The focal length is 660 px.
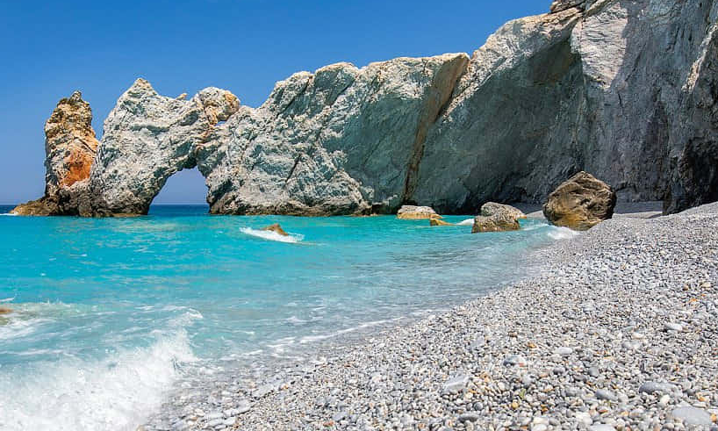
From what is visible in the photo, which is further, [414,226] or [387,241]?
[414,226]

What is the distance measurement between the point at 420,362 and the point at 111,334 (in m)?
5.34

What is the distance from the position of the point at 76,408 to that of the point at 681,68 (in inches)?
1177

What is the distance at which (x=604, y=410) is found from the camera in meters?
4.84

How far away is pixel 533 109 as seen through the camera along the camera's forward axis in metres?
50.6

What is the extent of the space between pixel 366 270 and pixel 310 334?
7641 millimetres

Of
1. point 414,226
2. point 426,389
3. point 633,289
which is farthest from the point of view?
point 414,226

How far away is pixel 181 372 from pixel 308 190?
49.8 m

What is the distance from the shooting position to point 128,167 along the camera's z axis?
2352 inches

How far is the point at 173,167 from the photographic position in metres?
61.8

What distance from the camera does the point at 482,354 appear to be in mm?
6780

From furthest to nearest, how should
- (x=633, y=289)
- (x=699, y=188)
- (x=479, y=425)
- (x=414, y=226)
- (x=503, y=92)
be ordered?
1. (x=503, y=92)
2. (x=414, y=226)
3. (x=699, y=188)
4. (x=633, y=289)
5. (x=479, y=425)

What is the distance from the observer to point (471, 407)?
5.29 metres

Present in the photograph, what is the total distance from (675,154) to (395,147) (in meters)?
28.1

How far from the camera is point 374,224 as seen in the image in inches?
1716

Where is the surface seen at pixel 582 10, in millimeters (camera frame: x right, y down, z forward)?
(13874, -13104, 42998)

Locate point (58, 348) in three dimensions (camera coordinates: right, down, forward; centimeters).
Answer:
(-431, 189, 897)

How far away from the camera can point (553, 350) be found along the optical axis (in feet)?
21.5

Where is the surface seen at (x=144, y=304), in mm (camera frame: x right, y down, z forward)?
(-4381, 1773, 12856)

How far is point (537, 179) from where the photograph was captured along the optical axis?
51971mm

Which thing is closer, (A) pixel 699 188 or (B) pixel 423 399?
(B) pixel 423 399

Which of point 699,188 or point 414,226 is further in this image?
point 414,226

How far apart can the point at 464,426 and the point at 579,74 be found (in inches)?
1809
